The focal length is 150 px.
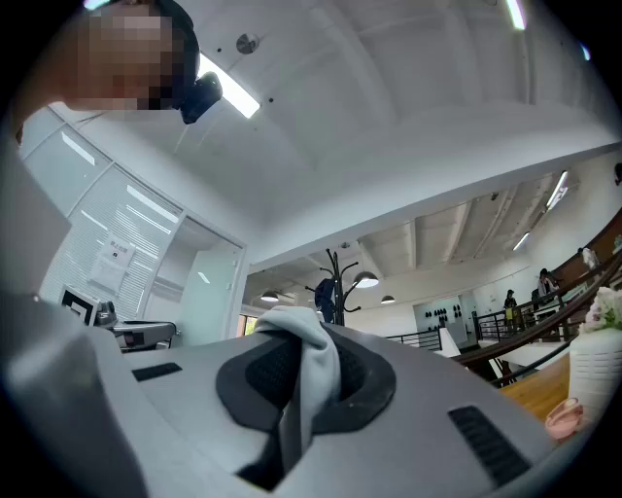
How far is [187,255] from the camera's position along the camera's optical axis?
5.559 ft

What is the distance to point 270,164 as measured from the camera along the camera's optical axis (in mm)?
2213

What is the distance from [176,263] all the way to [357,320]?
6197 millimetres

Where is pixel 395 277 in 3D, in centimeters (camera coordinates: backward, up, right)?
(-549.1, -116.0, 340.9)

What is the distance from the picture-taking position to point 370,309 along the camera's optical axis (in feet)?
18.254

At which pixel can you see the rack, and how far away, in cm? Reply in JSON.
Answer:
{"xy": [338, 280], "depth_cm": 90.2}

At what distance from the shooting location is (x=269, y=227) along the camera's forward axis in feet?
7.828

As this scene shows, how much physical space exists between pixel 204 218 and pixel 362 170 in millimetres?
2139

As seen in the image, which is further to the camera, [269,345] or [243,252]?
[243,252]

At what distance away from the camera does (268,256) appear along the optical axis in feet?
6.368

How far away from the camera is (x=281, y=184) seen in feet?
8.307

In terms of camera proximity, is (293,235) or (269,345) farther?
(293,235)

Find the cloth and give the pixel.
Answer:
(303, 371)

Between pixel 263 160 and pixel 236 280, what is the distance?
1.911 m

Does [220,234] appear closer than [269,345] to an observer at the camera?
No

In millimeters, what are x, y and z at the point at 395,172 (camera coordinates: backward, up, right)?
(-1375, 838, 910)

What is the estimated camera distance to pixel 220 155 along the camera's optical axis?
197.4 cm

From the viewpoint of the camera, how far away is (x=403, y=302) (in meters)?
4.970

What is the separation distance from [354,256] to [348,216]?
10.943 ft
